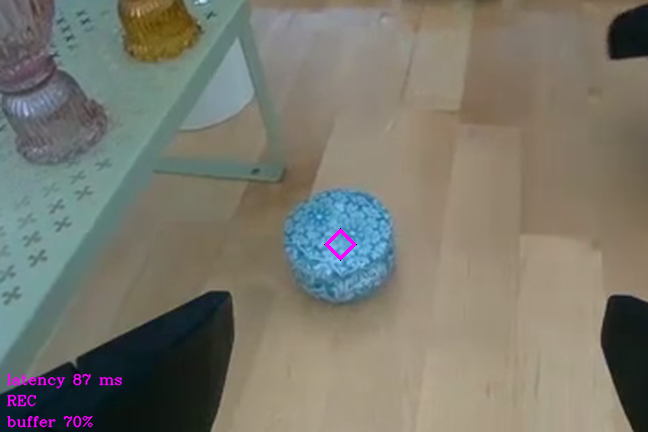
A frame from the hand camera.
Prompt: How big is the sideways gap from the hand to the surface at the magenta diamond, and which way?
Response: Left by 2 centimeters

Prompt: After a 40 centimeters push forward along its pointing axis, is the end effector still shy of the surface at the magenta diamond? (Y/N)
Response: N

